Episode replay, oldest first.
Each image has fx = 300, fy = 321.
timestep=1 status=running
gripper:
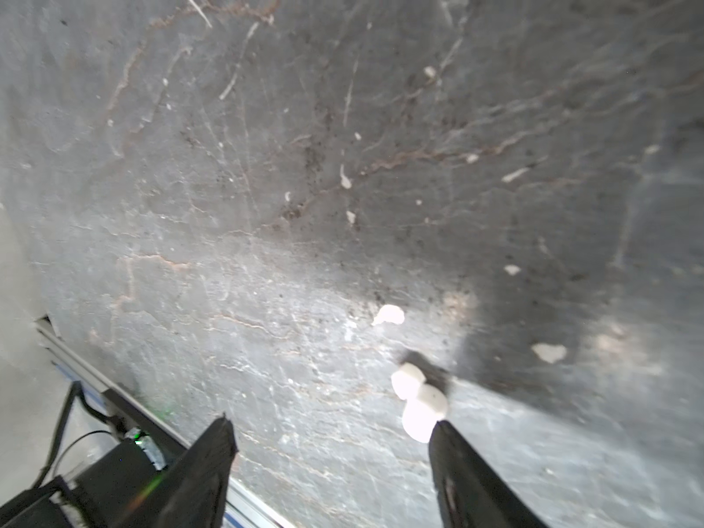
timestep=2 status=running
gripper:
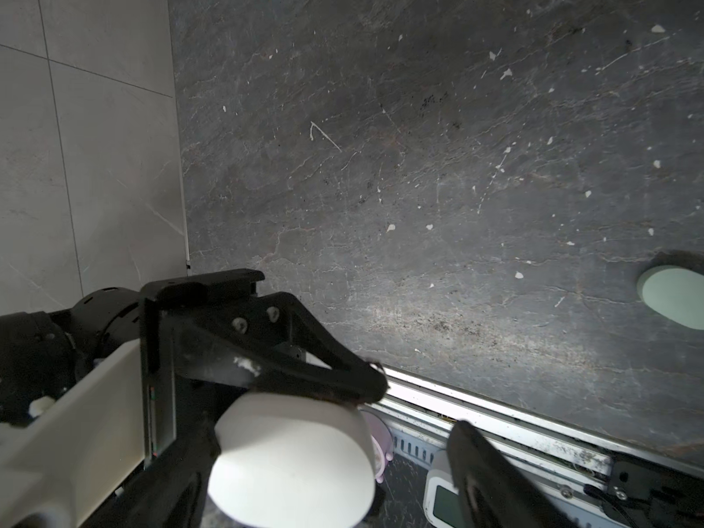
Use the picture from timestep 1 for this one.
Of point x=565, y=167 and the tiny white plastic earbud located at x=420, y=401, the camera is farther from the tiny white plastic earbud located at x=420, y=401.
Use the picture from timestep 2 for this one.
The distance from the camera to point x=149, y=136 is 0.628 metres.
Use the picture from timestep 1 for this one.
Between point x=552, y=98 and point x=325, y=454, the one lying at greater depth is point x=325, y=454.
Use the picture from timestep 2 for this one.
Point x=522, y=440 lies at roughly 0.375 metres from the camera.
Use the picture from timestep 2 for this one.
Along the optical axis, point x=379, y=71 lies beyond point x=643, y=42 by 0.110 metres.
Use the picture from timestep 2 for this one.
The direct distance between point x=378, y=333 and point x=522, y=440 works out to 0.212 metres.
